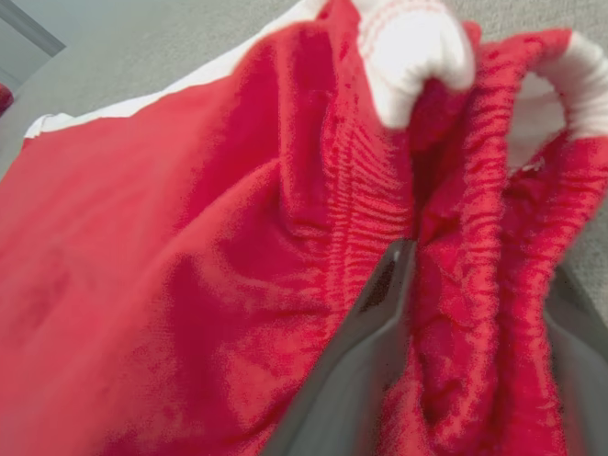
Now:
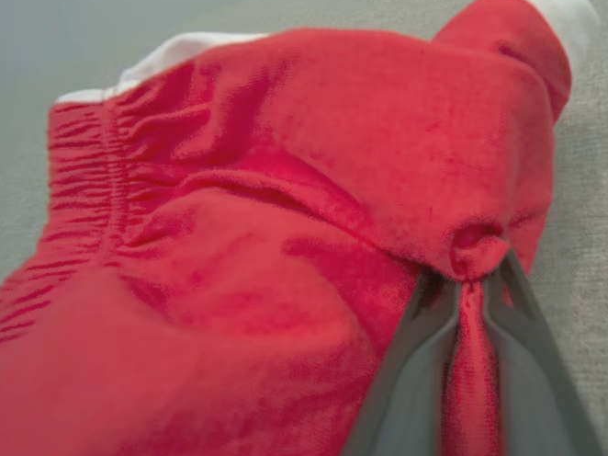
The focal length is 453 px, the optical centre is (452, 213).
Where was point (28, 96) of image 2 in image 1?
[97, 44]
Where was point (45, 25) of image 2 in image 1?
out of view
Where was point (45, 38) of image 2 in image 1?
out of view
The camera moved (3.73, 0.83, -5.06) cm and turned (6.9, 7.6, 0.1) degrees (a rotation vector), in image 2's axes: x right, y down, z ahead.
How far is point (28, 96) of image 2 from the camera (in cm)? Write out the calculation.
Match in image 1: (97, 44)
Lens distortion: too large to triangulate
Depth: about 36.4 cm
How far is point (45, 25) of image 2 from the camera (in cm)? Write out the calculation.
Match in image 1: out of view, so can't triangulate
Depth: about 72.1 cm
